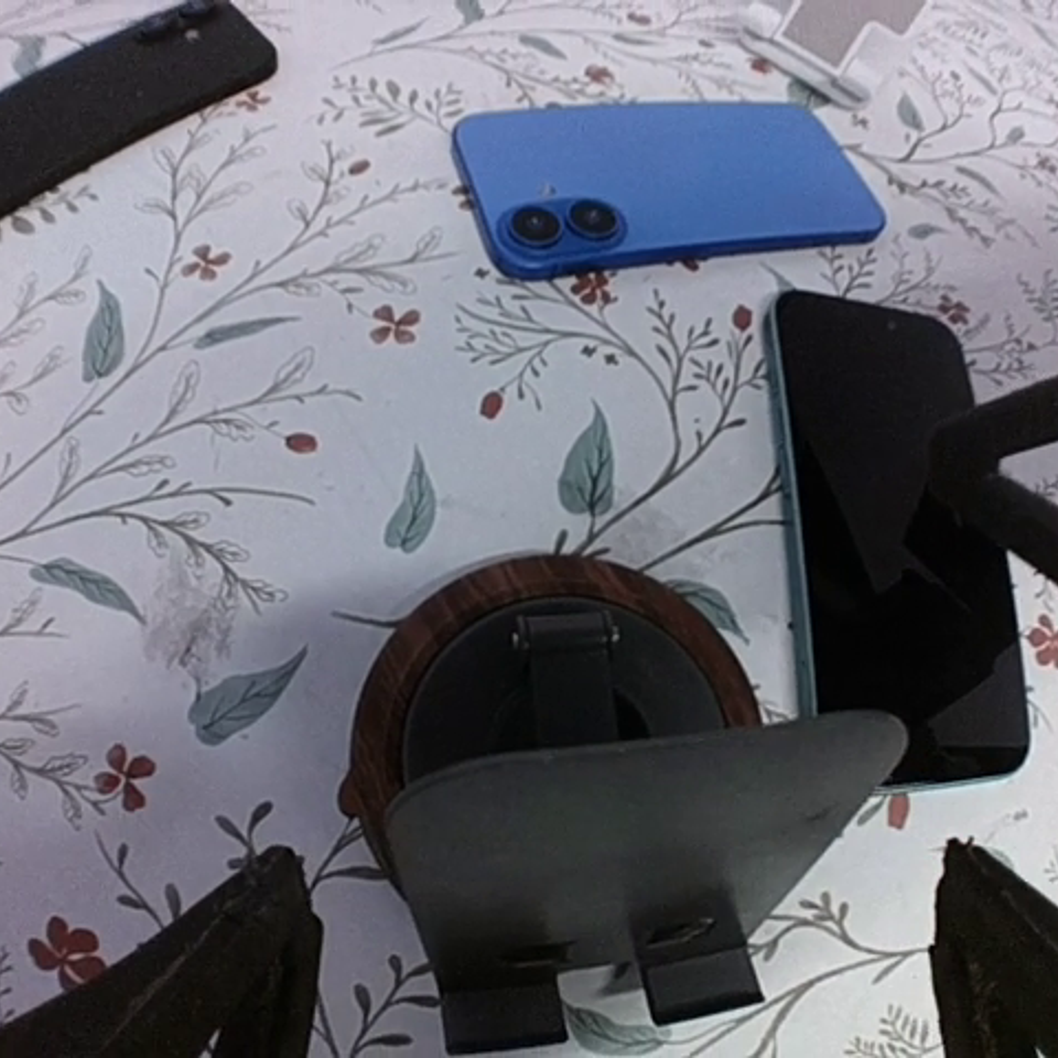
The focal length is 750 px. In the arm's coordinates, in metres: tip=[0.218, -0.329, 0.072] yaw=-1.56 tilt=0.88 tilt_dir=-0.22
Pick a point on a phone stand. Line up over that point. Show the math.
Phone stand: at (563, 761)
Where the gripper would land: (611, 893)
Error right in the image ≈ -0.013 m
Error up in the image ≈ 0.017 m
Image right, in the arm's axes = (cos(yaw), sin(yaw)) = (cos(-1.56), sin(-1.56)) = (0.011, -1.000)
Image up, in the arm's axes = (-sin(yaw), cos(yaw)) = (1.000, 0.011)
Move = error right · image right + error up · image up = -0.013 · (0.011, -1.000) + 0.017 · (1.000, 0.011) = (0.017, 0.013) m
Goal = tip + move = (0.218, -0.329) + (0.017, 0.013) = (0.235, -0.316) m
Length of the move = √(0.017² + 0.013²) = 0.021 m
Lined up before the move (within 0.02 m)? 0.021 ≥ 0.02, so no
